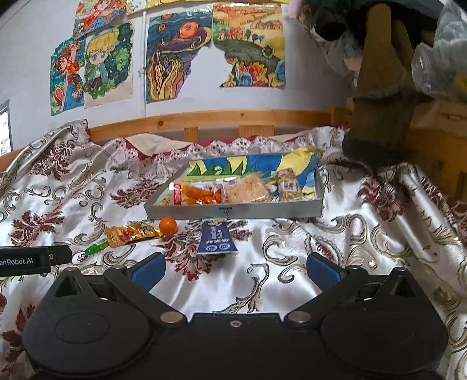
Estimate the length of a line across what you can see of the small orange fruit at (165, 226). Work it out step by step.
Real size ≈ 3.5 cm
Edges: (158, 226), (177, 226)
Size in pixels = 177 − 158 = 19 px
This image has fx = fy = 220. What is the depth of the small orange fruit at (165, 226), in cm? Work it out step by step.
Depth = focal length × real size ÷ size in pixels = 220 × 3.5 ÷ 19 = 40.5 cm
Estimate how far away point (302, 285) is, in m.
0.220
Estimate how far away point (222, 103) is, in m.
0.733
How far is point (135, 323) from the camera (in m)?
0.049
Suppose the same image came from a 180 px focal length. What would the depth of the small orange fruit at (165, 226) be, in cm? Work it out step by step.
Depth = focal length × real size ÷ size in pixels = 180 × 3.5 ÷ 19 = 33.2 cm
